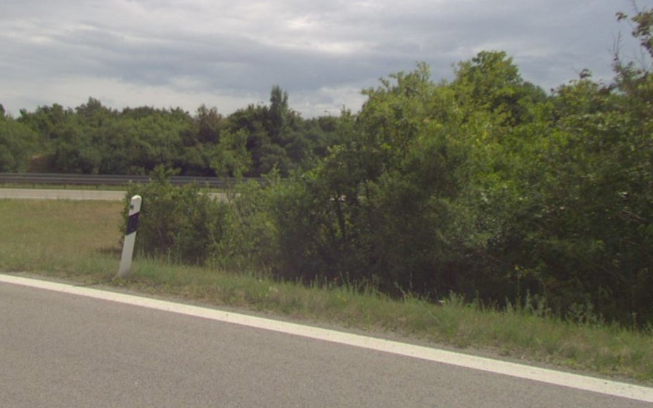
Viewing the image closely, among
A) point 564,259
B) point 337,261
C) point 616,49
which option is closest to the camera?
point 616,49

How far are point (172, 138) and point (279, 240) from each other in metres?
54.0

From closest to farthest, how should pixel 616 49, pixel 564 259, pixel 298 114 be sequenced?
pixel 616 49, pixel 564 259, pixel 298 114

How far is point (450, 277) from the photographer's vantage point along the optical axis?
40.8 ft

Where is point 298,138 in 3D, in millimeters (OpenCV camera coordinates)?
(-2657, -5698, 63446)

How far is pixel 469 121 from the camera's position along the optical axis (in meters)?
14.6

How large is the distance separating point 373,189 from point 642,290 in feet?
18.3

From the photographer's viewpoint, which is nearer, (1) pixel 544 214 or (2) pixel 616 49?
(2) pixel 616 49

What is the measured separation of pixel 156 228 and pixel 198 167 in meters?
44.1

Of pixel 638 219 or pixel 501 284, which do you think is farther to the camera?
pixel 501 284

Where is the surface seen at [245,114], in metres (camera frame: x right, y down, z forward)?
(-7.54, -8.11, 65.46)

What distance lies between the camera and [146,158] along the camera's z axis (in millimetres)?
61436

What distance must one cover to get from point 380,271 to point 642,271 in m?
4.01

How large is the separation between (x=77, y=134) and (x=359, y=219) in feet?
180

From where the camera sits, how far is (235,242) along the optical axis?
1726cm

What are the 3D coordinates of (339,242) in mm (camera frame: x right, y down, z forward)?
(205, 714, 14141)

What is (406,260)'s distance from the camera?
12554mm

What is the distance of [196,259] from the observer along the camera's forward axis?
16.7m

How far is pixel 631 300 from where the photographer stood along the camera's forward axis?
411 inches

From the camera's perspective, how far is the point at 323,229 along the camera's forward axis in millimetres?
14611

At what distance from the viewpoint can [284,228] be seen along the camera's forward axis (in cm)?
1458

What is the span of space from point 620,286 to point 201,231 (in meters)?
9.04
